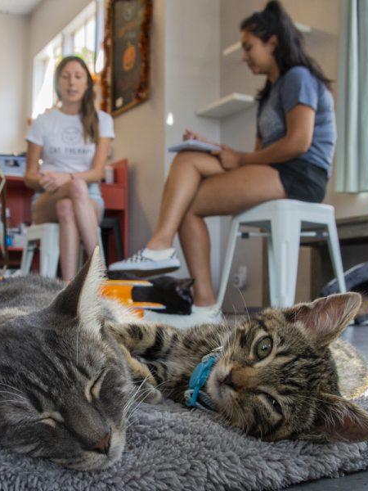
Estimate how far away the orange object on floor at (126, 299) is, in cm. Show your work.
Edges: (110, 279), (159, 309)
Real size ≈ 23.0 cm
Apparent size = √((159 - 110)² + (309 - 279)²) = 57 px
Focal length ≈ 590 px
Depth = focal length × real size / apparent size = 590 × 23.0 / 57 = 238.1 cm
